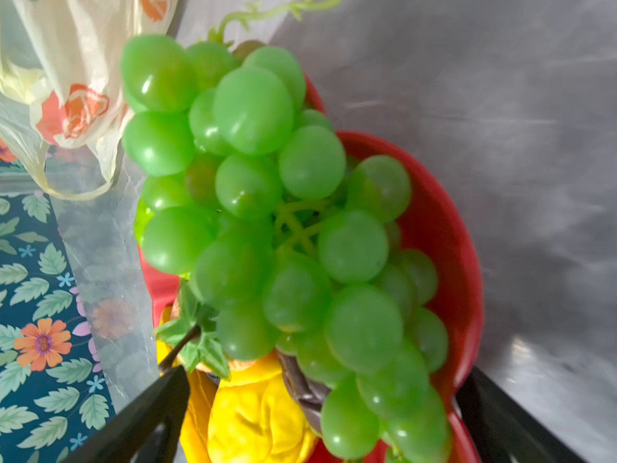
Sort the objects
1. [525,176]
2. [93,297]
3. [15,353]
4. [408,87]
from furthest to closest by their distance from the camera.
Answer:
1. [15,353]
2. [93,297]
3. [408,87]
4. [525,176]

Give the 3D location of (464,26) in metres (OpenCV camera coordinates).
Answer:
(0.061, -0.075, 0.103)

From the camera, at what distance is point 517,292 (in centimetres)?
10.8

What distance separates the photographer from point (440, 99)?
0.113 m

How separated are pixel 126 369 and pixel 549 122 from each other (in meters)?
0.633

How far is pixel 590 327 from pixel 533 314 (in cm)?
1.6

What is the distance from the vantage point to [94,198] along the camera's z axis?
1.462ft

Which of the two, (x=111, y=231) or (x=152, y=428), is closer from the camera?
(x=152, y=428)

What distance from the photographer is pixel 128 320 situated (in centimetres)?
44.5

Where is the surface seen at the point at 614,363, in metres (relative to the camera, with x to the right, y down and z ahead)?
(0.108, 0.044, 0.093)

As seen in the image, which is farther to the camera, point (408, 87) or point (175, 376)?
point (408, 87)

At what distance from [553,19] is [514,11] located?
12mm

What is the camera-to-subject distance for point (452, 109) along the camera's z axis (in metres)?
0.111

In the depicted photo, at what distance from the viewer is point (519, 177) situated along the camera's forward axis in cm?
10.1

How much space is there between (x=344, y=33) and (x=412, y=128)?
0.193 ft

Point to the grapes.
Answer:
[250, 186]

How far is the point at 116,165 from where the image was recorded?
35.7 centimetres

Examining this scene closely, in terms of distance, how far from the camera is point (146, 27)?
7.89 inches
